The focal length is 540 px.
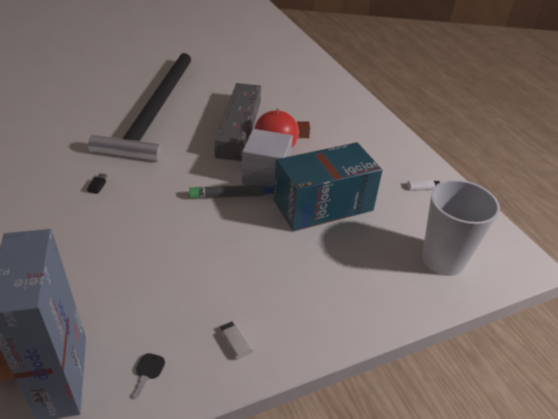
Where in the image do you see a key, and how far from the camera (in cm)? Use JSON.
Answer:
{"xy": [148, 370], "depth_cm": 56.0}

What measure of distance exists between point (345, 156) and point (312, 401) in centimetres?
71.2

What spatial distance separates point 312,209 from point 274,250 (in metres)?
0.08

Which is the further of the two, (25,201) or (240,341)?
(25,201)

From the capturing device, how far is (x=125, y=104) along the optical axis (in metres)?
0.96

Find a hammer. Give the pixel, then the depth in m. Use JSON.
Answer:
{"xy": [143, 121], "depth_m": 0.876}

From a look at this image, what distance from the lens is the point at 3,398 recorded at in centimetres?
53.2

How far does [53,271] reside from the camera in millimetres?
471

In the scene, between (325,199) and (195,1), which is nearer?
(325,199)

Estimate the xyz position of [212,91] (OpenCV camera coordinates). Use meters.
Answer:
(-0.126, -0.222, 1.008)

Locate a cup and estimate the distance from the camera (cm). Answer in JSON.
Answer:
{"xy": [452, 233], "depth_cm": 62.9}

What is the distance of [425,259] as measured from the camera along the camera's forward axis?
694 mm

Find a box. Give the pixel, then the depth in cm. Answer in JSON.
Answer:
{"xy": [40, 325], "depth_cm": 42.6}

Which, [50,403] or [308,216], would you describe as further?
[308,216]

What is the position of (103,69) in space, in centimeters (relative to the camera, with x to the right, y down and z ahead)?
(-34.5, -27.4, 105.1)

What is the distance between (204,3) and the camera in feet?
4.38

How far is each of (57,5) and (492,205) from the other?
1113 mm

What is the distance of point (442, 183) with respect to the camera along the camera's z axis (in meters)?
0.66

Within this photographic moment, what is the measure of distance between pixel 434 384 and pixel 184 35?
3.271ft

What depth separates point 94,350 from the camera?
0.58 meters

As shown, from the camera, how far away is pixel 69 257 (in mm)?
677
